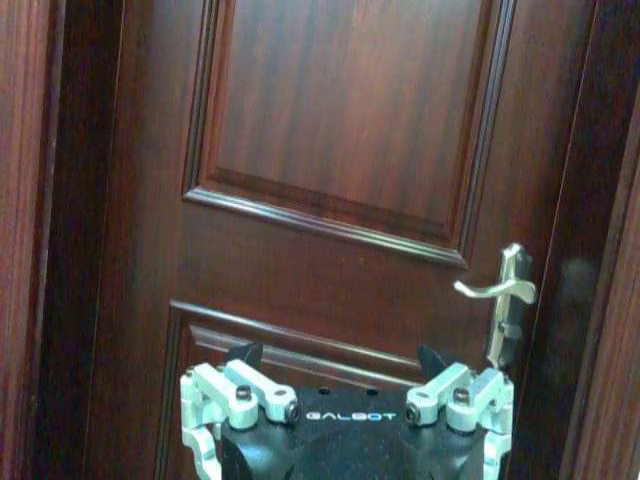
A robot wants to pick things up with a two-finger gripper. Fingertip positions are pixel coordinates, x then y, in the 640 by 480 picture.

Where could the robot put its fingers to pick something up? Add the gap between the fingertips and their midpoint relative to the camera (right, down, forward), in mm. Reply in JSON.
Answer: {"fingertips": [[483, 302], [485, 272]], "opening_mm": 34, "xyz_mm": [237, 48, 482]}

